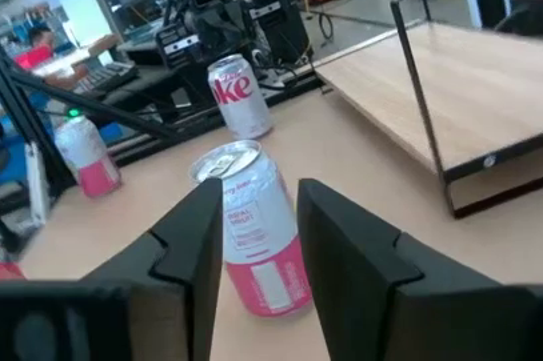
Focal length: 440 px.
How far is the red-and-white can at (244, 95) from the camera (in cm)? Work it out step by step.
True span: about 6.3 cm
Edges: (219, 106), (259, 90)
Span in pixels = sqrt((259 - 219)^2 + (106 - 90)^2) = 43 px
Depth = focal length * true span / span in pixels = 440 * 6.3 / 43 = 64.5 cm
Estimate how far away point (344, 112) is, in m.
0.619
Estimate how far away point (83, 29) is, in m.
4.386
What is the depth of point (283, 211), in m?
0.297
